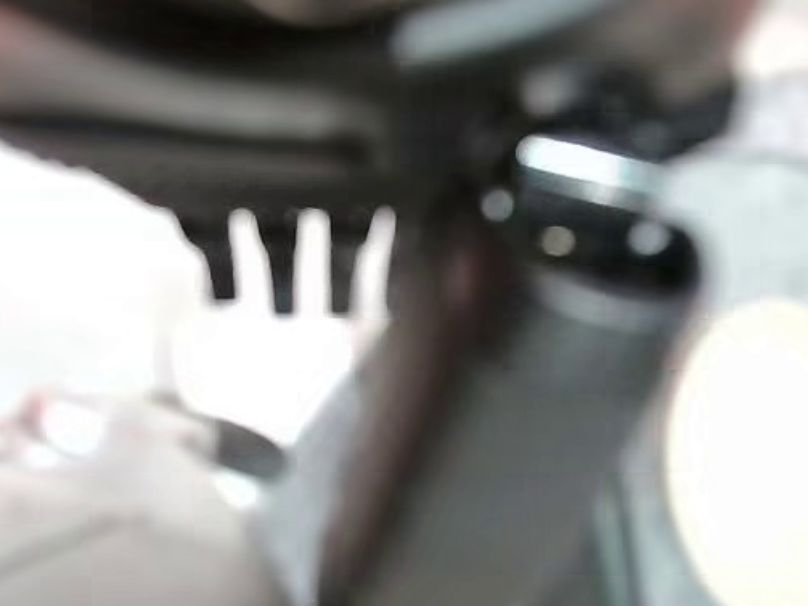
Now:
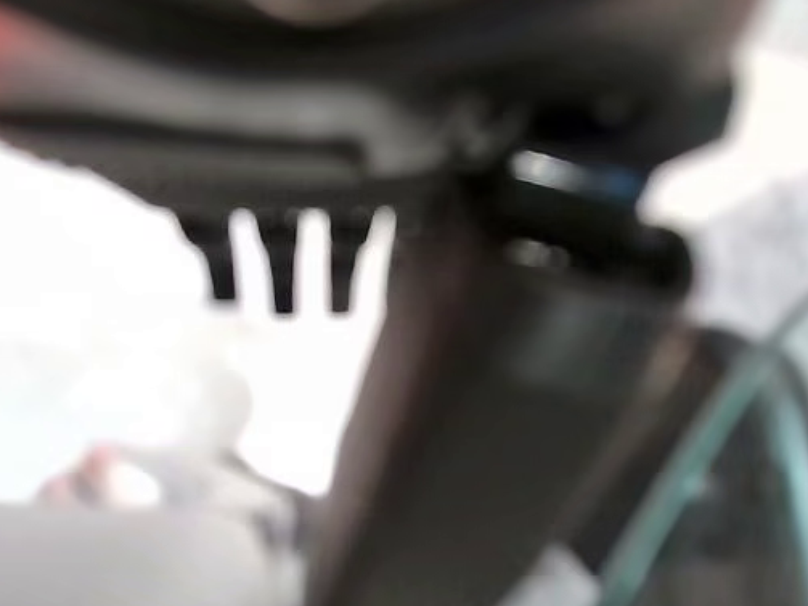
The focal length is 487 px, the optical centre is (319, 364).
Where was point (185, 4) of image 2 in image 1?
on the gripper
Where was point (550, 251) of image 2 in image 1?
on the gripper
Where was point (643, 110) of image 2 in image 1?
on the gripper
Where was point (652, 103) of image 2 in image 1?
on the gripper
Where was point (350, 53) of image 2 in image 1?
on the gripper
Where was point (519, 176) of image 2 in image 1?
on the gripper
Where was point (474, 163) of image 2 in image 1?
on the gripper
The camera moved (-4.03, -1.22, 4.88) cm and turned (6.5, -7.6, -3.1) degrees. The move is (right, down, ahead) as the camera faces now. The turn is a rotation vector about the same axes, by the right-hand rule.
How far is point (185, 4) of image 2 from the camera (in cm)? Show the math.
Same point in image 1: it moves with the camera, so can't triangulate
Depth by eye ≈ 3.8 cm
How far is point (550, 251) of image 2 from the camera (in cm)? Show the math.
Same point in image 1: it moves with the camera, so can't triangulate
Depth by eye ≈ 5.2 cm
